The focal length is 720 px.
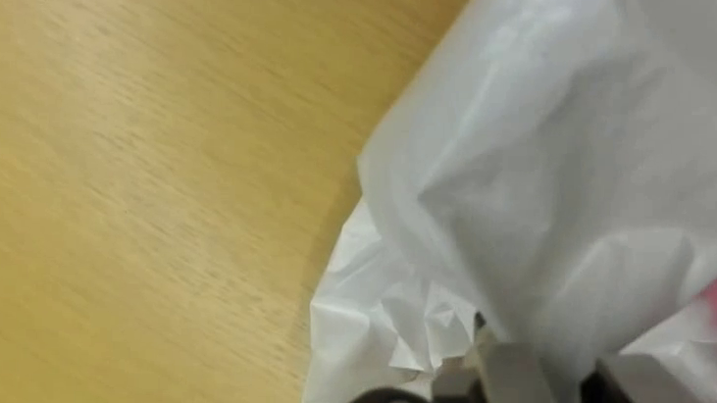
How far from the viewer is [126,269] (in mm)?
362

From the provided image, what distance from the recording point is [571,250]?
0.414 feet

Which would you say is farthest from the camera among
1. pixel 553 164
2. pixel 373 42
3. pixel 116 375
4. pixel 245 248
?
pixel 116 375

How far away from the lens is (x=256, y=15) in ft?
0.976

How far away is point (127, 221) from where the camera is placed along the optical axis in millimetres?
352

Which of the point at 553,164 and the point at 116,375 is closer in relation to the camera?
the point at 553,164

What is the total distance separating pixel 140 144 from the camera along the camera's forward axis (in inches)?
13.18

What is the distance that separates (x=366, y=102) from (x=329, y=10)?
0.038 metres

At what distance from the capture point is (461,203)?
12.6 centimetres

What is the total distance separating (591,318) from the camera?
125 mm

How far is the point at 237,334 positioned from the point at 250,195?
0.244ft

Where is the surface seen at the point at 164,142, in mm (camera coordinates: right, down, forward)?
(-87, -26, 331)

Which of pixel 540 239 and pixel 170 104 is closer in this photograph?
pixel 540 239

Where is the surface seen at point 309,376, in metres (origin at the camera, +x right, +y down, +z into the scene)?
(-0.023, 0.081, 0.331)

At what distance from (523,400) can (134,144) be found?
0.867 ft

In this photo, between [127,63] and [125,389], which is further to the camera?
[125,389]

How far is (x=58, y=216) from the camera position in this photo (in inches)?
14.33

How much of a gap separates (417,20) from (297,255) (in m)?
0.117

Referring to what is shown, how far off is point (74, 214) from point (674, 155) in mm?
307

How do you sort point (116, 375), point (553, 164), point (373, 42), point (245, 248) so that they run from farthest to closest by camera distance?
point (116, 375) → point (245, 248) → point (373, 42) → point (553, 164)

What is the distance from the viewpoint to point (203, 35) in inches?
12.12

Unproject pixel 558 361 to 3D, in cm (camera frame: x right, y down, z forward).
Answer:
(3.7, 2.9, 12.8)

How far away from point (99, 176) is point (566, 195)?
273 millimetres
